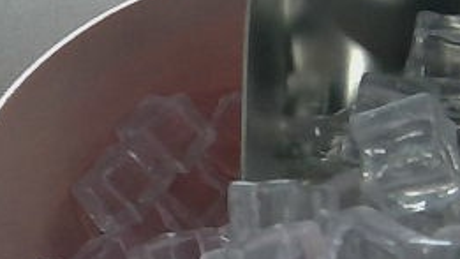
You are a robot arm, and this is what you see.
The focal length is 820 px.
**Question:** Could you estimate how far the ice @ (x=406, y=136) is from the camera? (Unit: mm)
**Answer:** 210 millimetres

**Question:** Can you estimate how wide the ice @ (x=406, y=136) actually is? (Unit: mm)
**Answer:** 24 millimetres

